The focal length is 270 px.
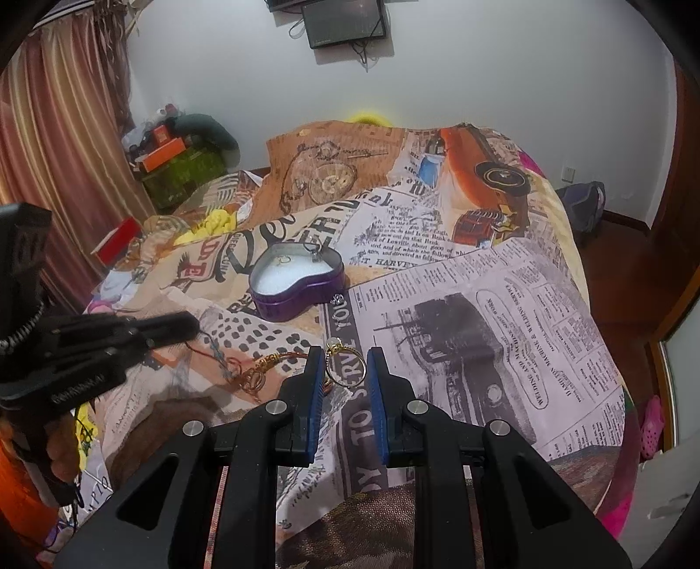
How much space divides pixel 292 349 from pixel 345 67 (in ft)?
4.880

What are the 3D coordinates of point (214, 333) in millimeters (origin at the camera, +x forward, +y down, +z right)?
(261, 47, -133)

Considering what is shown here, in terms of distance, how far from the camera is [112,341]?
106 millimetres

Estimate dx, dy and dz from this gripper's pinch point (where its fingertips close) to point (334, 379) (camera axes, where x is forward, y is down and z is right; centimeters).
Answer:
(7.6, 3.4, -0.6)

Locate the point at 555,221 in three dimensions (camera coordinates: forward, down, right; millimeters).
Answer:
(429, -144, 456)

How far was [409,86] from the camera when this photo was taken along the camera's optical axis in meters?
1.074

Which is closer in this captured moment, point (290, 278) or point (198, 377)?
point (198, 377)

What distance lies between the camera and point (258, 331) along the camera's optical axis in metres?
0.257

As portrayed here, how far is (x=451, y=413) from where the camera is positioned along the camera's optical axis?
0.164 metres

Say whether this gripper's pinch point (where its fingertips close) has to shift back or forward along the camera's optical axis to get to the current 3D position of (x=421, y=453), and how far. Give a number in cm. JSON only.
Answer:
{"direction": "back", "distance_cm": 6.6}

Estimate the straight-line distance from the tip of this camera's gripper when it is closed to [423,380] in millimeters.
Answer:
87

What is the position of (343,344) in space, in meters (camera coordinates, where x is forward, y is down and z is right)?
(0.235, 0.048, 0.002)

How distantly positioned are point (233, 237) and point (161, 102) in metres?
2.021

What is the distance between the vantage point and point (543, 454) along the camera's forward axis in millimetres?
121

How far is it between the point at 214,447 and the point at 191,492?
0.019 m

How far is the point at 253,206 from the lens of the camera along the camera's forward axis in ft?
2.383

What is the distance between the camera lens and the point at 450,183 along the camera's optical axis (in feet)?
1.814

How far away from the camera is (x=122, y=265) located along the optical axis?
78.6 centimetres

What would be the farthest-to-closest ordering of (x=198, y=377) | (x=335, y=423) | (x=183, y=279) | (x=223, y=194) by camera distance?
(x=223, y=194), (x=183, y=279), (x=198, y=377), (x=335, y=423)

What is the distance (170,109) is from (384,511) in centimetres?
206.5

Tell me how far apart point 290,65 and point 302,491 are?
1701 mm

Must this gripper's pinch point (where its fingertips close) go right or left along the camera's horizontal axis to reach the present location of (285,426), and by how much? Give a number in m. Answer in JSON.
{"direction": "left", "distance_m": 0.018}

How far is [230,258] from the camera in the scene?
39.4 centimetres

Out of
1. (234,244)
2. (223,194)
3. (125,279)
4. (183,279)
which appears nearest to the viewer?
(183,279)

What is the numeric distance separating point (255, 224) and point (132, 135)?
5.476 ft

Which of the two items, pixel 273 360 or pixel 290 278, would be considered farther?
pixel 290 278

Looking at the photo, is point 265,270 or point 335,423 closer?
point 335,423
